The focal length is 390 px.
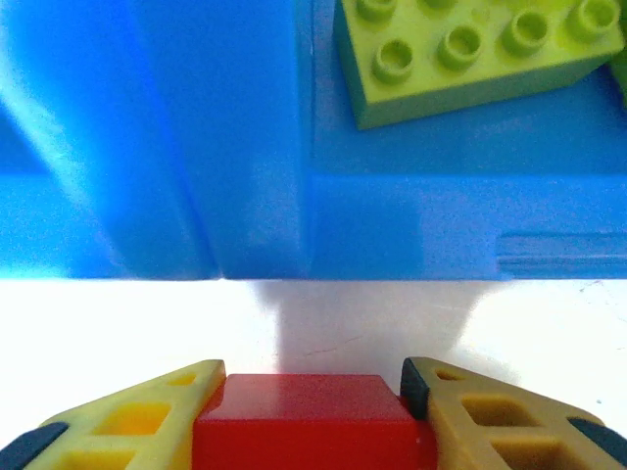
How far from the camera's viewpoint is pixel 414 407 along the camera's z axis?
0.267ft

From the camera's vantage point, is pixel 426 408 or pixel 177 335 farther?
pixel 177 335

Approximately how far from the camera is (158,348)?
0.106m

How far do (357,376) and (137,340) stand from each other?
6.1 centimetres

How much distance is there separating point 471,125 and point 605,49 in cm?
3.3

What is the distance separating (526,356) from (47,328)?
0.134 m

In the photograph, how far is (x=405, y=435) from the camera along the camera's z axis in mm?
67

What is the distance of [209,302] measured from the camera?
4.23 inches

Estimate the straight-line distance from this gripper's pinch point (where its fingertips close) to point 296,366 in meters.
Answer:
0.014

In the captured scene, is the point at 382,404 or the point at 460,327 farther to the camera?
the point at 460,327

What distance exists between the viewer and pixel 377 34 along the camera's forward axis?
90 mm

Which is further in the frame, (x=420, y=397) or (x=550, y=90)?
(x=550, y=90)

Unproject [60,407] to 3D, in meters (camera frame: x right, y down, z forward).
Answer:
(-0.068, 0.047, 0.105)

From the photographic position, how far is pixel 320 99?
106 millimetres

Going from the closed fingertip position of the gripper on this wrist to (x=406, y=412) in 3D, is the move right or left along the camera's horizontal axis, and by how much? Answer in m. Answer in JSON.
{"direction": "right", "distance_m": 0.017}

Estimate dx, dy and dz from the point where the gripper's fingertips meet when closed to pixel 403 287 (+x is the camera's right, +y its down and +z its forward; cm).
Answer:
(2.5, -2.1, 1.5)

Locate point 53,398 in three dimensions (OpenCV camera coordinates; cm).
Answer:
(-7.0, 4.5, 10.5)

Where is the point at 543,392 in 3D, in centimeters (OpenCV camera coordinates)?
(6.5, 4.3, 10.6)

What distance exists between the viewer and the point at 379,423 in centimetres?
6.7

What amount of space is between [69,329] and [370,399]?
0.085 metres

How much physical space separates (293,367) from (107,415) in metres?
0.051

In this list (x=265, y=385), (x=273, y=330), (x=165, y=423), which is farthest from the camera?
(x=273, y=330)

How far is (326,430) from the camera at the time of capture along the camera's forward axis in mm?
66

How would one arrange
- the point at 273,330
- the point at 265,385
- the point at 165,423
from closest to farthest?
the point at 165,423 < the point at 265,385 < the point at 273,330

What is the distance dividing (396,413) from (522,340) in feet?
0.186

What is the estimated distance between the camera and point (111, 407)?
0.223 feet
